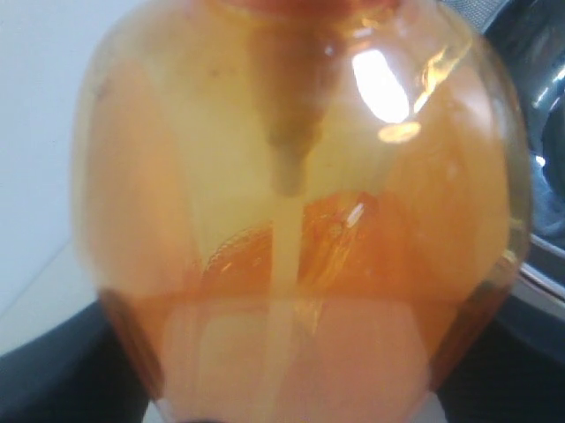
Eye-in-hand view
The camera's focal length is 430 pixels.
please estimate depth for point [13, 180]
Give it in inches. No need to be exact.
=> It's about 16 inches away.
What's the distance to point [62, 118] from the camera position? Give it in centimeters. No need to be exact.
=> It's roughly 39 centimeters from the lens.
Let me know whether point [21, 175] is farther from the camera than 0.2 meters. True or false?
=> true
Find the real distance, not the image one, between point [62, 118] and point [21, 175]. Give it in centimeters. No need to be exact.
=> Approximately 7 centimeters.
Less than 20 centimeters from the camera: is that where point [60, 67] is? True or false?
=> false
